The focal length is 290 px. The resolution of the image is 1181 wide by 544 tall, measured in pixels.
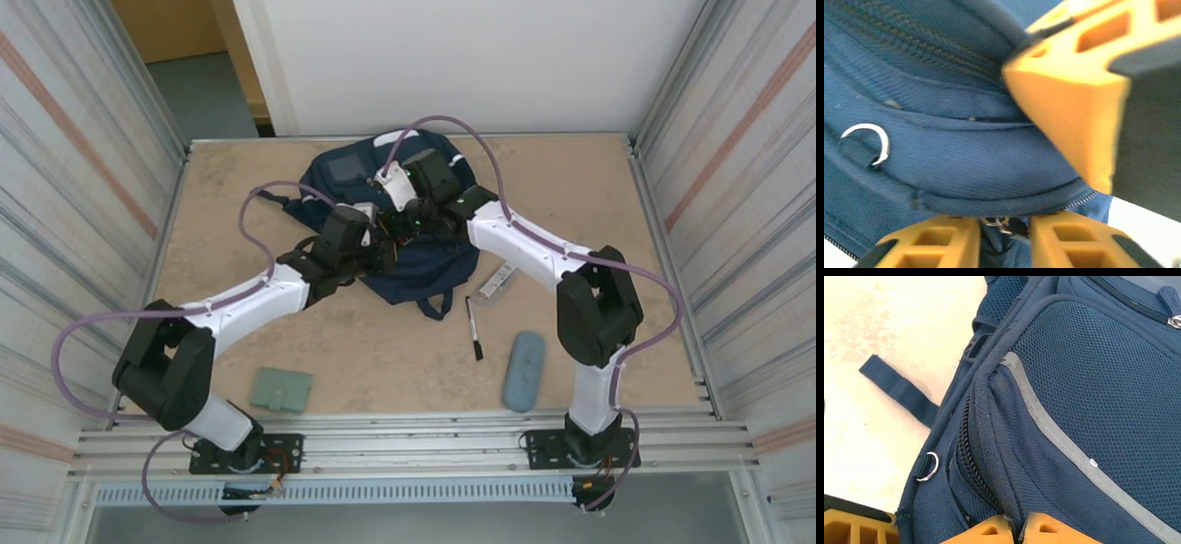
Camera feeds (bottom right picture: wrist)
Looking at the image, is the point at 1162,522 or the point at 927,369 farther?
the point at 927,369

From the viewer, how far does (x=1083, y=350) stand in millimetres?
152

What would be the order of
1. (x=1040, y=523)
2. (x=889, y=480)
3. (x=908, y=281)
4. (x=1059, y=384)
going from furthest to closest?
(x=908, y=281) → (x=889, y=480) → (x=1059, y=384) → (x=1040, y=523)

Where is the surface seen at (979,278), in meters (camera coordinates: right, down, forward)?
(-0.026, -0.156, 0.356)

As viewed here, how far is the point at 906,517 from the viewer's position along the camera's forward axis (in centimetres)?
11.9

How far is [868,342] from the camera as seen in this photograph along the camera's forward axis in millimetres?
346

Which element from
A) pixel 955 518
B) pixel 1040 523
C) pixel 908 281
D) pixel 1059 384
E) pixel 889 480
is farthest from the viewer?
pixel 908 281

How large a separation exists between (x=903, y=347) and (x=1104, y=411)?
0.853 ft

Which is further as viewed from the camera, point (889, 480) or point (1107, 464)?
point (889, 480)

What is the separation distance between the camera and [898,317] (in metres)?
0.353

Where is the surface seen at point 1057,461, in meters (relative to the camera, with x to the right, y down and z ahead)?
(0.025, 0.024, 0.132)

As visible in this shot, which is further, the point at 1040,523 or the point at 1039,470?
the point at 1039,470

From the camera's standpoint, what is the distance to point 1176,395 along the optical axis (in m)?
0.152

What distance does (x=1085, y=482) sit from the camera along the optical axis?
0.132 metres

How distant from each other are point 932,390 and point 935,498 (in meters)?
0.203

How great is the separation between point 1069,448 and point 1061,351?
5.1cm

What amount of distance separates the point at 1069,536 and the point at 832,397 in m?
0.324

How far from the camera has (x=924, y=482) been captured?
123 mm

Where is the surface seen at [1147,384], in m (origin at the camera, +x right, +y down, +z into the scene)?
(0.077, -0.014, 0.151)

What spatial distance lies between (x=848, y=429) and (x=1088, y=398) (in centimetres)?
25.8

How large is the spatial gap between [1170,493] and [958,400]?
0.112m

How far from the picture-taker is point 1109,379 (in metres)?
0.147

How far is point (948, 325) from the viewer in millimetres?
337
